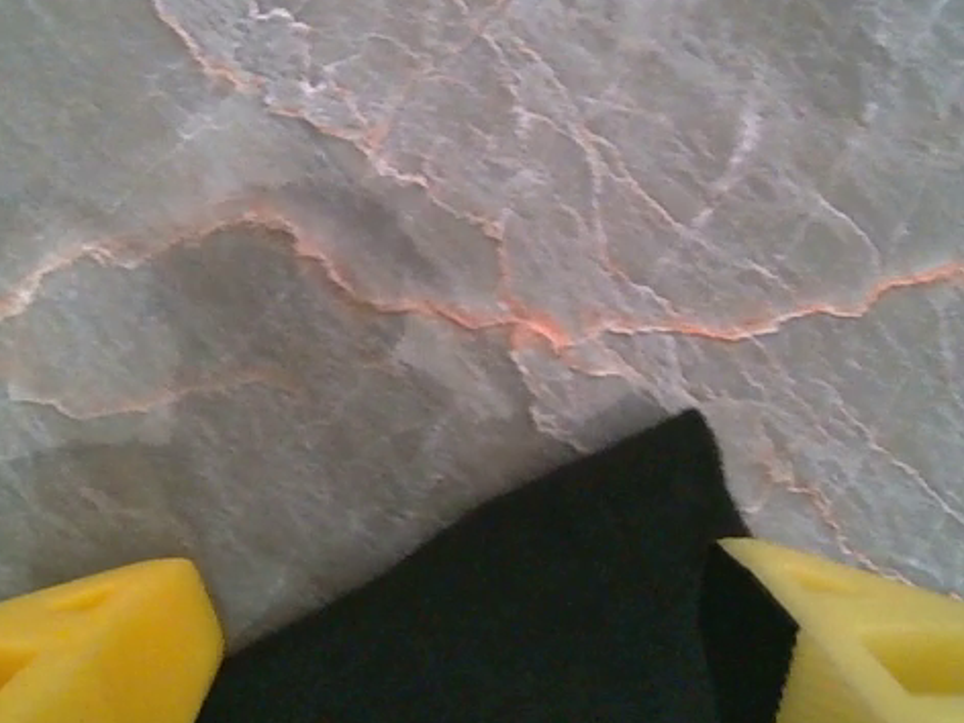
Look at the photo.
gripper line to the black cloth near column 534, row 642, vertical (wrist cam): down: 8 mm
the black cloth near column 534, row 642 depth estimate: 95 mm
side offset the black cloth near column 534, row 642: right: 11 mm
